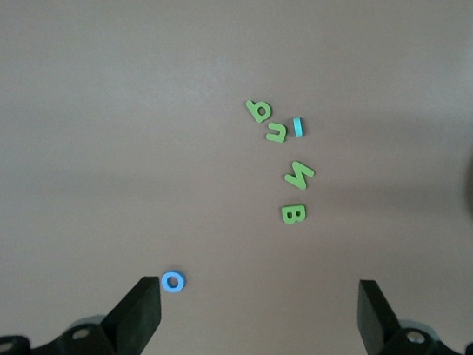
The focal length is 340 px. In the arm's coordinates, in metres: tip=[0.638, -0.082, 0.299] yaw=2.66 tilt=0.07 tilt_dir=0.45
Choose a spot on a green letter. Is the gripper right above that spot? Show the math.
Green letter: pixel (300, 169)
Where the gripper would land: (283, 181)
Offset right in the picture ≈ 0.024 m
Offset up in the picture ≈ 0.017 m
Picture right, in the arm's axes = (cos(yaw), sin(yaw)) = (cos(2.66), sin(2.66)) = (-0.886, 0.463)
Picture up, in the arm's axes = (-sin(yaw), cos(yaw)) = (-0.463, -0.886)
Move = offset right × picture right + offset up × picture up = 0.024 × (-0.886, 0.463) + 0.017 × (-0.463, -0.886) = (-0.029, -0.004) m
Target = tip + move = (0.638, -0.082) + (-0.029, -0.004) = (0.609, -0.086) m
Length of the move = √((-0.029)² + (-0.004)²) = 0.029 m
Lined up (within 0.02 m)? 0.029 ≥ 0.02, so no
